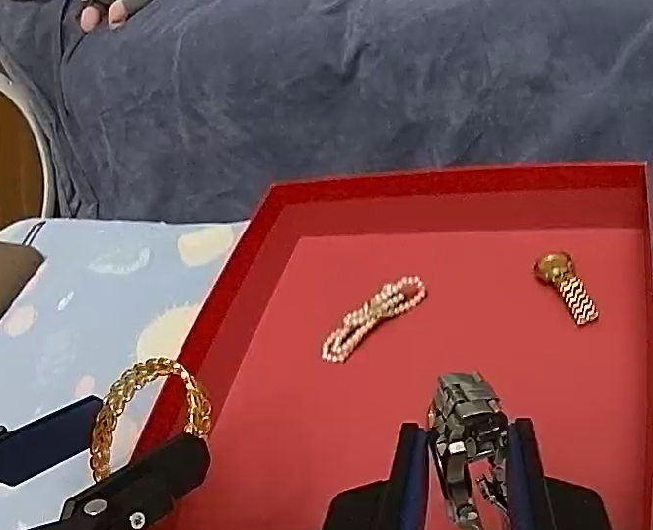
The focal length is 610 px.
1. Please compute the straight-line distance between the spot at pixel 146,432 and the silver watch at 469,430.
A) 69 centimetres
B) 23 centimetres
C) 39 centimetres
B) 23 centimetres
2. How far does the camera sit from the spot at pixel 146,432?
A) 29 centimetres
B) 19 centimetres
A) 29 centimetres
3. What's the depth of the silver watch at 469,430 in this frame?
A) 21 centimetres
B) 11 centimetres
C) 40 centimetres
B) 11 centimetres
4. At what distance from the camera does the small gold watch at 567,283 appear?
A) 19 centimetres
B) 30 centimetres
B) 30 centimetres
5. Can you see whether the spot at pixel 99,499 or the spot at pixel 525,79 is farther from the camera?
A) the spot at pixel 99,499
B) the spot at pixel 525,79
B) the spot at pixel 525,79
6. So how far away from us is the spot at pixel 16,365 in this picture?
A) 46 centimetres
B) 81 centimetres
A) 46 centimetres
7. How far back from the lens is the spot at pixel 473,281?
A) 62 centimetres
B) 34 centimetres
C) 196 centimetres
D) 110 centimetres
B) 34 centimetres
8. From where the camera is, is the spot at pixel 336,98 the more distant one compared to the spot at pixel 464,186?
A) No
B) Yes
B) Yes
